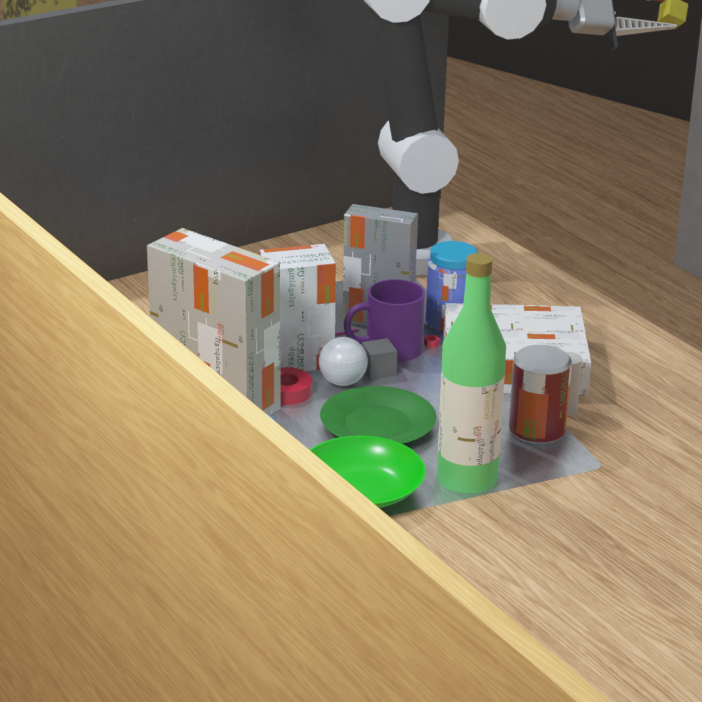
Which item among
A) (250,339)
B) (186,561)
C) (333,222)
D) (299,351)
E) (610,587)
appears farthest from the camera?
(333,222)

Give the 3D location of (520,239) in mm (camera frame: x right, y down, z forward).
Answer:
(466, -308, 4957)

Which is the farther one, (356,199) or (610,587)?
(356,199)

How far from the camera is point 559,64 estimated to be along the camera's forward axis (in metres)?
5.975

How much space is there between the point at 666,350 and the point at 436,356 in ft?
1.072

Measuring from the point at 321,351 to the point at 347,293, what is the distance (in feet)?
0.556

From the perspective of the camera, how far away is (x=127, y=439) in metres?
1.819

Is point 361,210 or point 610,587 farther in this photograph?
point 361,210

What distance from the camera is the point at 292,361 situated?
245.8cm

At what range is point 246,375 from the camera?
2.296 m

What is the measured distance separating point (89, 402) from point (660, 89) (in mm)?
4187

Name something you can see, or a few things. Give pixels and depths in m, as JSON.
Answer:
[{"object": "cube", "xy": [380, 359], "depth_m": 2.445}, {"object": "can", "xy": [540, 394], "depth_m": 2.275}]

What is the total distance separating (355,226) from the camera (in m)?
2.520

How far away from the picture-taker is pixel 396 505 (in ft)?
7.171

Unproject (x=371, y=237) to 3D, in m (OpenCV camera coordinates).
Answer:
(0.029, -0.158, 2.521)

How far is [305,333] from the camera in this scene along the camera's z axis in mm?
2442

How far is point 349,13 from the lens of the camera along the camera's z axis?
2750 millimetres

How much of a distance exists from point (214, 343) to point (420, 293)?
1.123 ft
